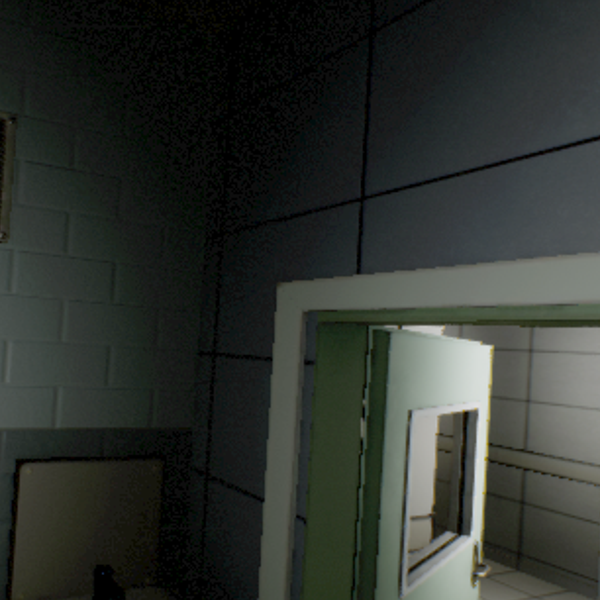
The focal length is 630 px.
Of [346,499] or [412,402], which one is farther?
[412,402]

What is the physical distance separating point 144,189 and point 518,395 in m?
5.11

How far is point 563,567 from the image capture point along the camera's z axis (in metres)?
6.06

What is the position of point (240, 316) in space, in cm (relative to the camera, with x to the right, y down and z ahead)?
(-24, 7, 238)

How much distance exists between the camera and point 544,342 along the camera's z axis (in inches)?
254

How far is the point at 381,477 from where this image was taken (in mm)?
2141

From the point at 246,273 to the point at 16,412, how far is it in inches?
39.4

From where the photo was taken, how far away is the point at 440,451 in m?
7.24

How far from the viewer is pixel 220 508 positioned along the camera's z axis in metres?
2.36

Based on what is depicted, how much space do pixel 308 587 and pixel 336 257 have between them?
3.37ft

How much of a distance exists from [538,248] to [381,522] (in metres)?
1.12

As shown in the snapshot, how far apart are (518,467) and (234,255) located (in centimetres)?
495

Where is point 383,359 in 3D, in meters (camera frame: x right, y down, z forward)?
(0.26, 0.21, 2.18)

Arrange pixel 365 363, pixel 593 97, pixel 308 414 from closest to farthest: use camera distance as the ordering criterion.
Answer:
pixel 593 97 → pixel 308 414 → pixel 365 363

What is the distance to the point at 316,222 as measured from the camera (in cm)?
206

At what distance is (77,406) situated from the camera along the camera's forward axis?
229 cm

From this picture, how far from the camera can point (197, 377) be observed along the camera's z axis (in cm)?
261

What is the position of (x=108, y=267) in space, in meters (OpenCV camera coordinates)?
(-0.76, -0.12, 2.39)

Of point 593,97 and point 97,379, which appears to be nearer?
point 593,97

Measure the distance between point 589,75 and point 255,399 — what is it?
1.37 meters

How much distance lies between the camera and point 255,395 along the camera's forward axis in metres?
2.24

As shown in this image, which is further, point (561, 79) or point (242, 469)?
point (242, 469)

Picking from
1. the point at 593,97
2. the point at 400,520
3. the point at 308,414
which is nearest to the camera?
the point at 593,97
